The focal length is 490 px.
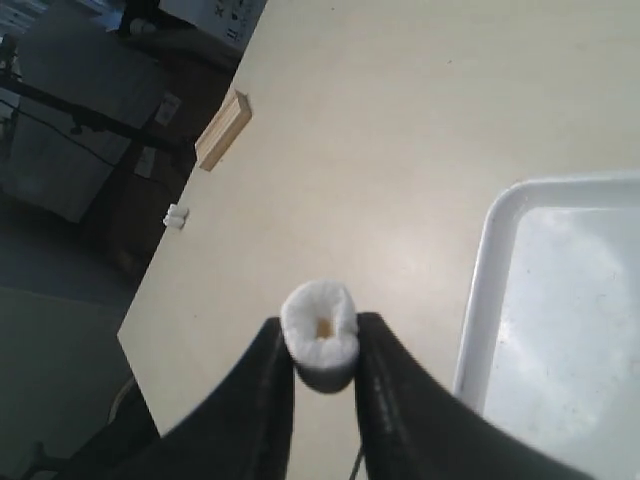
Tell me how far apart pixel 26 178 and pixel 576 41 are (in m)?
1.662

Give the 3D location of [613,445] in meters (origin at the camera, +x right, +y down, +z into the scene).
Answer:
(0.140, 0.108, 0.236)

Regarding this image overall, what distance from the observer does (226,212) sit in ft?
2.048

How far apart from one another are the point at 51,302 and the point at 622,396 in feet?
4.438

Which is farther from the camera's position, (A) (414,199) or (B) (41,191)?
(B) (41,191)

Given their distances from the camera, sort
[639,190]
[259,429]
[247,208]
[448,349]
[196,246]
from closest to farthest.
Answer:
[259,429]
[639,190]
[448,349]
[247,208]
[196,246]

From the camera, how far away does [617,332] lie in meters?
0.250

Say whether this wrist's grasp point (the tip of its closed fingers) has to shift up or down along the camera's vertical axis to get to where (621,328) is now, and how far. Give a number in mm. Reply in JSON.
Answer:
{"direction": "down", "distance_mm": 21}

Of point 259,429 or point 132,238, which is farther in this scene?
point 132,238

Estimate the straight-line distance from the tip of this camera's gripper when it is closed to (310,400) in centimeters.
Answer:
30.6

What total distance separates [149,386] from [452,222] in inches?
18.81

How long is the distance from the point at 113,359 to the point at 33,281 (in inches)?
11.73

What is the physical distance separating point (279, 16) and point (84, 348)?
1.064m

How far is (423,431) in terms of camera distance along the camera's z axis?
2.74 inches

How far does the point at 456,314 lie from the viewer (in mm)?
324

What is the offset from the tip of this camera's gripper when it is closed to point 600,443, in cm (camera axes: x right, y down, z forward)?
(13.5, 7.5, 12.0)

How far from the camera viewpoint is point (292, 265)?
0.481m

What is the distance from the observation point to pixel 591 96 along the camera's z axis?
0.299 m

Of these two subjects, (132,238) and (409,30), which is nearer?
(409,30)

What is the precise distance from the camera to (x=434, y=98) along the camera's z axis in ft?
1.316

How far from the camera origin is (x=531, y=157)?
1.042 feet

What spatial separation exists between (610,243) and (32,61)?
166.9 cm

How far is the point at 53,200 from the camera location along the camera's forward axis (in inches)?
63.38

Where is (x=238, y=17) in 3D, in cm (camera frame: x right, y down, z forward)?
(-22.3, -56.0, 138.0)

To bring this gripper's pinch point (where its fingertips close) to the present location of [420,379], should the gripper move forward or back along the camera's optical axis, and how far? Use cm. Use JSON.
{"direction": "back", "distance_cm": 3.4}

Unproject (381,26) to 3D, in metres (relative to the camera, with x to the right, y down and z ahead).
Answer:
(0.062, -0.190, 0.489)

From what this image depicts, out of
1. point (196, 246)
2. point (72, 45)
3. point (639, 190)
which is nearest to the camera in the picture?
point (639, 190)
